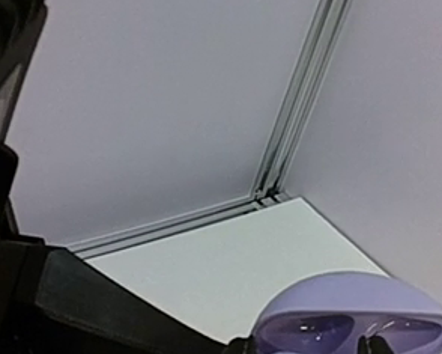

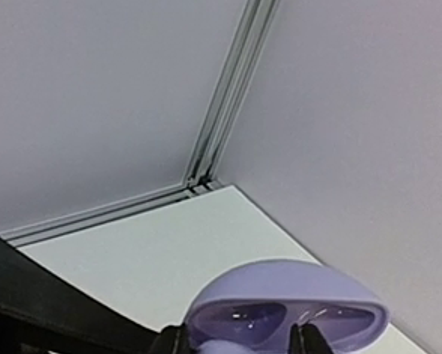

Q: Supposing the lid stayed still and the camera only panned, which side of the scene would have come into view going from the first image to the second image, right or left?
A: Right.
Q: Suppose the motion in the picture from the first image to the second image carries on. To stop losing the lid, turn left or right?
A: Left.
